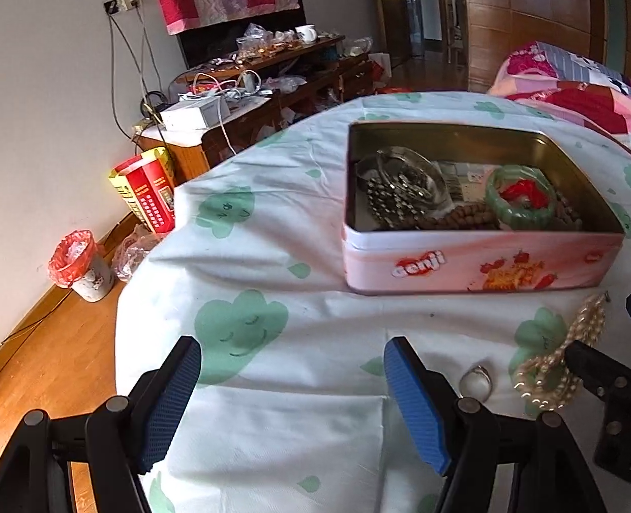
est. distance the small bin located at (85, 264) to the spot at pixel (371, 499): 1.161 m
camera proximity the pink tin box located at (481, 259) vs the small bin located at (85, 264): the pink tin box
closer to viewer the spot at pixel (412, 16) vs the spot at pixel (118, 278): the spot at pixel (118, 278)
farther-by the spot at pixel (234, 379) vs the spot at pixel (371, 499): 0.044 m
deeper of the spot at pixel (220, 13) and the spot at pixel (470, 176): the spot at pixel (220, 13)
